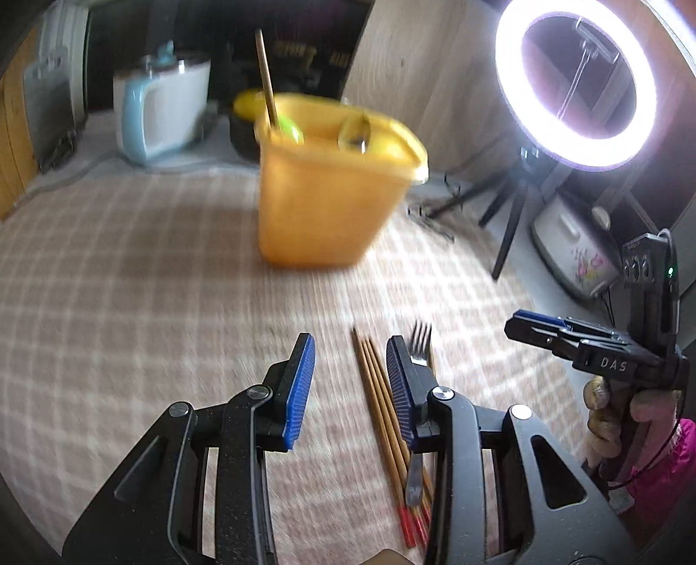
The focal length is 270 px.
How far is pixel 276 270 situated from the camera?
0.262m

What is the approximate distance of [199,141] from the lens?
36.3cm

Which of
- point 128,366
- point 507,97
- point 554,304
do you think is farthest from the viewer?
point 554,304

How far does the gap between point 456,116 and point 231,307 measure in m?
0.554

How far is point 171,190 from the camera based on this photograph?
0.914 feet

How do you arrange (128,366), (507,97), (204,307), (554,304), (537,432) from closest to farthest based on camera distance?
(537,432), (128,366), (204,307), (507,97), (554,304)

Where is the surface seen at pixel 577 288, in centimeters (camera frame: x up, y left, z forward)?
(-2.9, -50.6, 43.5)

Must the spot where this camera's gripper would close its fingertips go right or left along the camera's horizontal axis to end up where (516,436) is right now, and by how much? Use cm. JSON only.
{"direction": "right", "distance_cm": 4.5}

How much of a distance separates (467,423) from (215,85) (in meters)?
0.634

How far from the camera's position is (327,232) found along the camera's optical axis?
23.5 cm

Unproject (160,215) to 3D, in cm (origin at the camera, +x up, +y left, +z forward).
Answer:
(7.0, 22.1, 25.1)

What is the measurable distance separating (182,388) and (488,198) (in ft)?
2.314

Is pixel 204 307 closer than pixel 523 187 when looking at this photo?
Yes

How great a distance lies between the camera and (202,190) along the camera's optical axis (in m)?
0.296

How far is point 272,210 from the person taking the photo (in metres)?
0.209

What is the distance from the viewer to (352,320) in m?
0.256

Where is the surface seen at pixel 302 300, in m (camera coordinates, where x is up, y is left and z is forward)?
(-0.023, 0.044, 0.252)

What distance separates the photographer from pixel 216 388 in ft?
0.577

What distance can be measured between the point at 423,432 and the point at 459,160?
0.638m

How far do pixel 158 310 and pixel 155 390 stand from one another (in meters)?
0.072

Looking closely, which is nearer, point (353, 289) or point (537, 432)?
point (537, 432)

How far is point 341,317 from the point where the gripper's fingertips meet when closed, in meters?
0.124

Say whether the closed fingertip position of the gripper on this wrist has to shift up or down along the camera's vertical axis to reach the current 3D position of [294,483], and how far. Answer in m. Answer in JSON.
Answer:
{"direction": "down", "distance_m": 0.118}

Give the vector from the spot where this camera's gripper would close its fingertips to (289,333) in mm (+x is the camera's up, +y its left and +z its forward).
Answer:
(-16, 52, 96)

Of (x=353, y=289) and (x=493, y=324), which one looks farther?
(x=493, y=324)

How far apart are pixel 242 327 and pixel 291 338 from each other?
4.3 cm

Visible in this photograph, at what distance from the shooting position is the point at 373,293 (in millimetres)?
286
